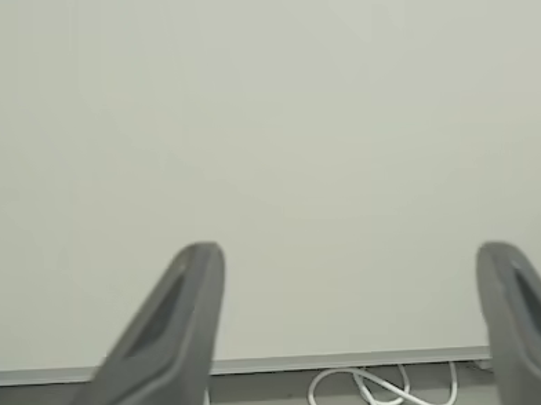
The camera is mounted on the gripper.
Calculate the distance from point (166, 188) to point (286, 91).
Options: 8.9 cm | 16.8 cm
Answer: 16.8 cm
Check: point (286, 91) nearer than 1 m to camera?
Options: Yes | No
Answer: Yes
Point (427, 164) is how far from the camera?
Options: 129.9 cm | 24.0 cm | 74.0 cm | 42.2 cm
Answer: 74.0 cm
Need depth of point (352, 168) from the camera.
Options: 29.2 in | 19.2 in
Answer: 29.2 in
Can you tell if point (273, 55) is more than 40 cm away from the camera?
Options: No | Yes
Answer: Yes
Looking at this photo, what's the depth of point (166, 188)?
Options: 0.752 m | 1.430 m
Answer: 0.752 m
